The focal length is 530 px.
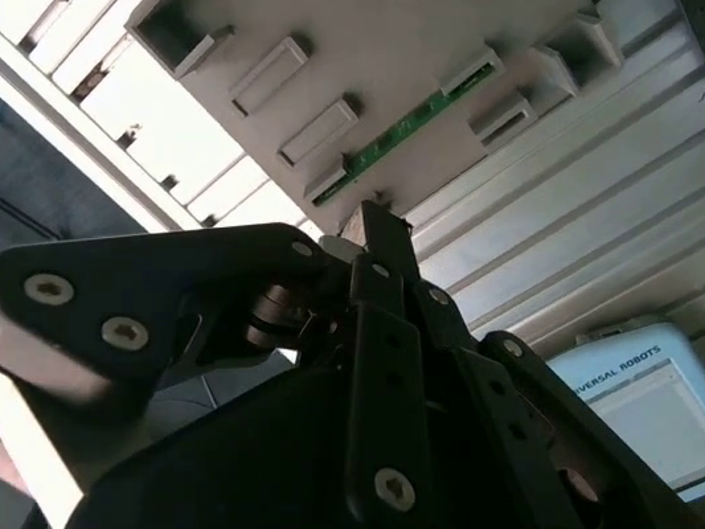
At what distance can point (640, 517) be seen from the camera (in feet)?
0.288

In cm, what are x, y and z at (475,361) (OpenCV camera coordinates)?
(2.4, 1.9, 10.3)

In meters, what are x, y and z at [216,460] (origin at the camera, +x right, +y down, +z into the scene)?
(-0.018, 0.025, 0.067)

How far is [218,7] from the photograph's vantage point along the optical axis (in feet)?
0.997

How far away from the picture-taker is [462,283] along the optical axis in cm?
40.5

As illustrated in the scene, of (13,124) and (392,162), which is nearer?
(392,162)

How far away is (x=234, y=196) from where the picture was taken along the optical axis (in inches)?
14.71

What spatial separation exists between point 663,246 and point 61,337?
41.3 cm

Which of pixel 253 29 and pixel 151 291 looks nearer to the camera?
pixel 151 291

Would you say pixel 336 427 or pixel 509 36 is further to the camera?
pixel 509 36

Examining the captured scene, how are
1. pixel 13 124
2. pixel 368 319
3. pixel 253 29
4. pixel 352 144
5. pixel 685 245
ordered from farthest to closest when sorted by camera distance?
1. pixel 13 124
2. pixel 685 245
3. pixel 352 144
4. pixel 253 29
5. pixel 368 319

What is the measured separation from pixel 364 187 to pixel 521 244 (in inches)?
4.91

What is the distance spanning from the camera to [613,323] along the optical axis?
418mm

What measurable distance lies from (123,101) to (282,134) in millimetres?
107

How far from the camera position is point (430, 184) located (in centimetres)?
35.9

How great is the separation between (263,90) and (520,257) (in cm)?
21.8

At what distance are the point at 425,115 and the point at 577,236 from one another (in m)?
0.153

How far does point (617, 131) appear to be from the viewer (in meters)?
0.342

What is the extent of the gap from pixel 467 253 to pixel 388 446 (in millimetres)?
330

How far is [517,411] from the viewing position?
0.302 ft

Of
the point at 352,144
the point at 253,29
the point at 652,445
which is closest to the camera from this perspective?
the point at 253,29

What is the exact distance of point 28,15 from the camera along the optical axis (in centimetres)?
31.5

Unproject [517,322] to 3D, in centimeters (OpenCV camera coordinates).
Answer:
(13.2, 4.6, 42.2)
